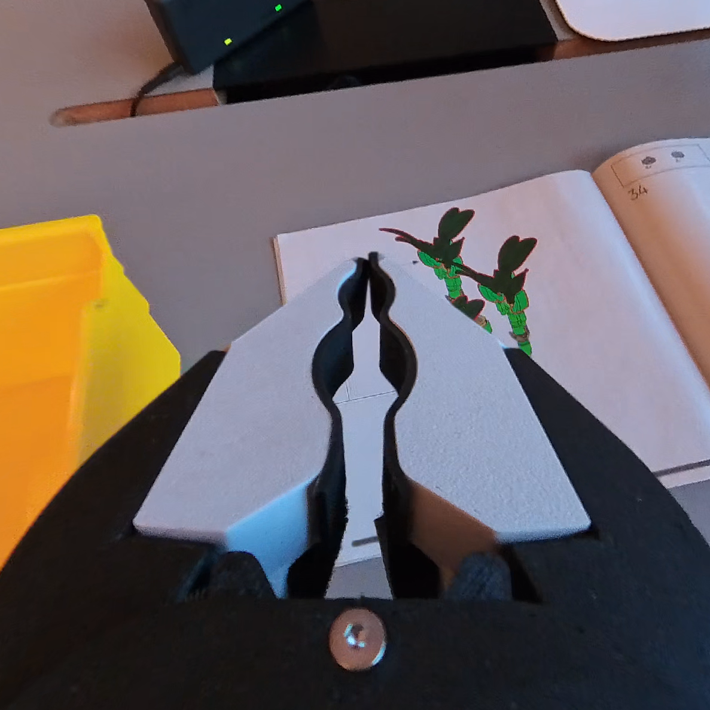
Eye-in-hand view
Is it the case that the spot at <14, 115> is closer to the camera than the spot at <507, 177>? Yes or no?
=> No
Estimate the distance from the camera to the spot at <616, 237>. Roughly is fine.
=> Approximately 26 centimeters
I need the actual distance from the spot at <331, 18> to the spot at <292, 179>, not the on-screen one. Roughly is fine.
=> Approximately 16 centimeters
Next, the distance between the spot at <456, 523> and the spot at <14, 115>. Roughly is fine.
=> Approximately 43 centimeters
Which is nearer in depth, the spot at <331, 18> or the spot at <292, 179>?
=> The spot at <292, 179>
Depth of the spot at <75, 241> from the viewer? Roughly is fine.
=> Approximately 17 centimeters
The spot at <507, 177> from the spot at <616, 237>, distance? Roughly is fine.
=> Approximately 7 centimeters
